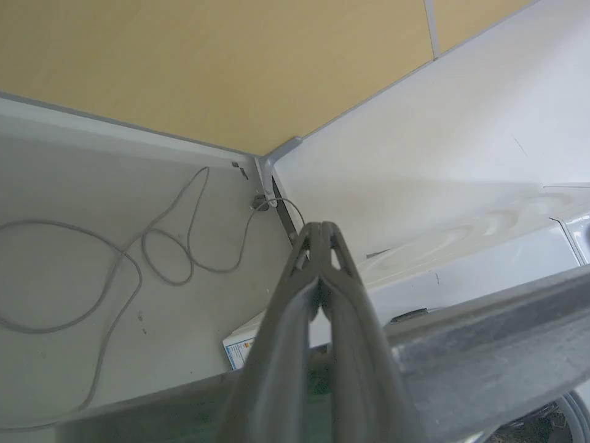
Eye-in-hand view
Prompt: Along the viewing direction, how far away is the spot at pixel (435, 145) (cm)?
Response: 97.0 cm

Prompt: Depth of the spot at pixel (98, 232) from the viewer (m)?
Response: 0.671 m

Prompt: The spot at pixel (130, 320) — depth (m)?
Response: 0.643 m

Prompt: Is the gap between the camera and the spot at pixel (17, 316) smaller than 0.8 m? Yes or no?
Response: yes

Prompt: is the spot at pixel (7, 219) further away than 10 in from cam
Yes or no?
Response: yes

